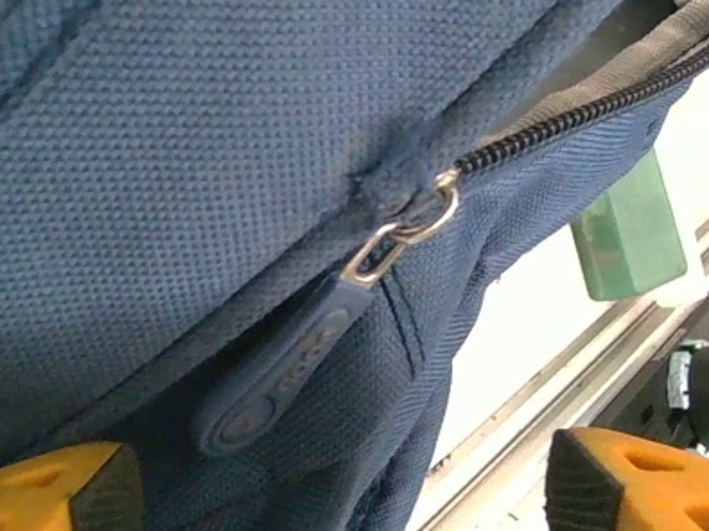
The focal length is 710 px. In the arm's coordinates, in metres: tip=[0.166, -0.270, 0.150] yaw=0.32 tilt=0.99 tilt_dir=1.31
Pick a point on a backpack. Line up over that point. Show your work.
Backpack: pixel (176, 104)
Where the gripper would land: (324, 473)
Offset right in the picture ≈ -0.037 m
Offset up in the picture ≈ 0.034 m
Picture right, in the arm's axes = (cos(yaw), sin(yaw)) = (cos(0.32), sin(0.32)) = (0.949, 0.315)
Picture up, in the arm's axes = (-sin(yaw), cos(yaw)) = (-0.315, 0.949)
Move = offset right × picture right + offset up × picture up = -0.037 × (0.949, 0.315) + 0.034 × (-0.315, 0.949) = (-0.046, 0.021) m
New position = tip + move = (0.166, -0.270) + (-0.046, 0.021) = (0.120, -0.249) m
Length of the move = √((-0.046)² + 0.021²) = 0.051 m
Lined up already (within 0.02 m)? 0.051 ≥ 0.02, so no
